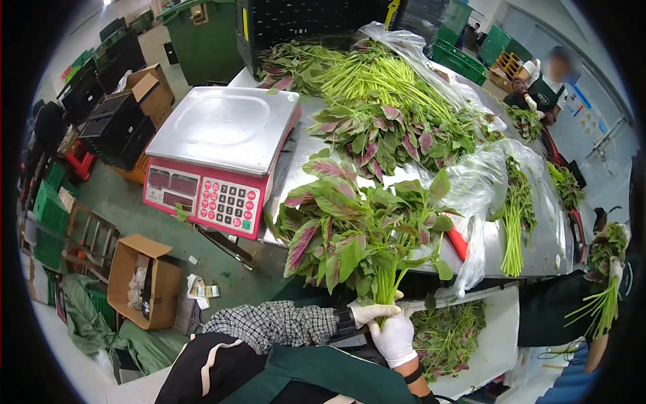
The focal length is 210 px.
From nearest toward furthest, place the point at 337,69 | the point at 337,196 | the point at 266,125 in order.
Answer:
the point at 337,196 → the point at 266,125 → the point at 337,69

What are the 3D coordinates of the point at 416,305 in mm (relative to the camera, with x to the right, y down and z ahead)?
(255, 303, 522)

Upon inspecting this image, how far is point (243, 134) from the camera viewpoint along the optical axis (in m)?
0.35

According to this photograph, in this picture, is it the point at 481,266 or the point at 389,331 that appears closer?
the point at 389,331

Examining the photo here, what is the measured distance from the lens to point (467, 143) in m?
0.43

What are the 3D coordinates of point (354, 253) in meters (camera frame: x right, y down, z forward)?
(0.033, 0.068, 0.278)

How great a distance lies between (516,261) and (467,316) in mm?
476

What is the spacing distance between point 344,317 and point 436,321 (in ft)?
1.74

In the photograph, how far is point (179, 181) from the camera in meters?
0.32

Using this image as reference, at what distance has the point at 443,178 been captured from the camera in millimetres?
420

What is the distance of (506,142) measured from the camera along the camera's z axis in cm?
56.2

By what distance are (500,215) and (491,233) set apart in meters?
0.07

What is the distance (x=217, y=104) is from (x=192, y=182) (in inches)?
7.14

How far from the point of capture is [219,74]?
4.287 ft

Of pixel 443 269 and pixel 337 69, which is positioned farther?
pixel 337 69

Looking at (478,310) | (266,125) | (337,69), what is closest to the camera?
(266,125)

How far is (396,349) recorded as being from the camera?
0.979 ft

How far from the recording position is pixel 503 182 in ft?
1.16

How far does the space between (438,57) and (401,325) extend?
6.575 feet

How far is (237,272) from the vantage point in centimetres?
108.9

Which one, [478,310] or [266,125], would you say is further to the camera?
[478,310]

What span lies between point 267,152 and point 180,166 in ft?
0.61

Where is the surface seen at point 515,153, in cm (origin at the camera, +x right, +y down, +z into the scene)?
(75.1, -20.3, 56.1)
